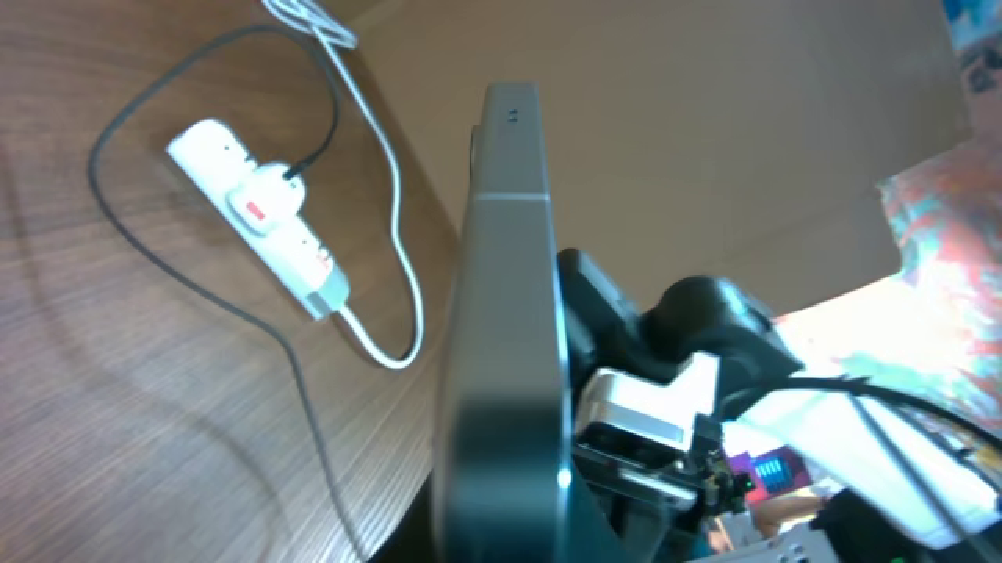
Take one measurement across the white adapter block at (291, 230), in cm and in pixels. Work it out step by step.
Physical size ~ 20.4 cm
Opposite edges: (197, 123), (348, 295)
Size in the image = sqrt((348 - 197)**2 + (295 - 123)**2) = 229 px
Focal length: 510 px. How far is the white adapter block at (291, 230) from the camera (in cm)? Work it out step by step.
Depth = focal length * physical size / size in the image = 510 * 20.4 / 229 = 45.4 cm
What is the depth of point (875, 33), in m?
0.712
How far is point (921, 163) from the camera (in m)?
0.756
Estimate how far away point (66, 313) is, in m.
0.308
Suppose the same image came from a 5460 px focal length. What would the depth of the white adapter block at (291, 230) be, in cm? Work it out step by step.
Depth = focal length * physical size / size in the image = 5460 * 20.4 / 229 = 486.4 cm
